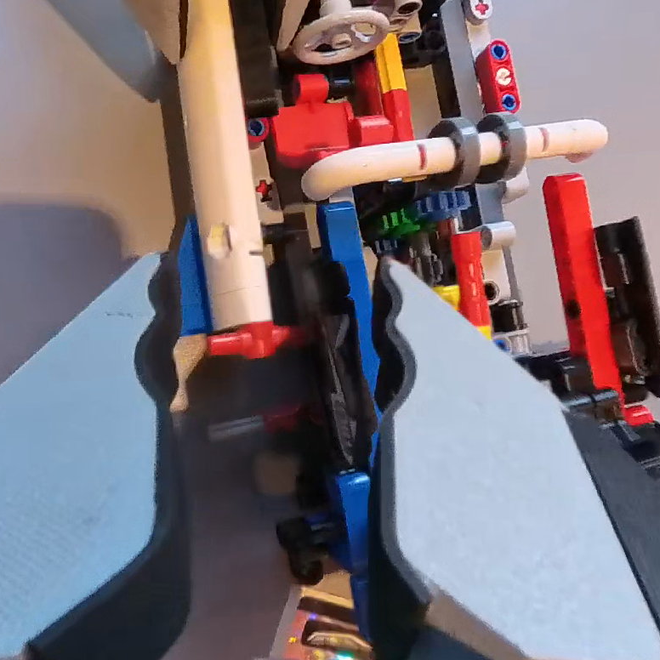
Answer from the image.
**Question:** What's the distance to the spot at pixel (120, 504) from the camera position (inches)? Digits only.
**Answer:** 3.0

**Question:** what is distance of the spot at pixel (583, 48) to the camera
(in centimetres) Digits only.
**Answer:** 25.0

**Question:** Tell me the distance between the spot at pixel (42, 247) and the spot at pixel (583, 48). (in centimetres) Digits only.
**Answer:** 19.6

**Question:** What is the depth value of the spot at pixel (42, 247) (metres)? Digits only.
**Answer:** 0.187

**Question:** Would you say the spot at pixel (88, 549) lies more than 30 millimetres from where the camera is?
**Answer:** Yes.

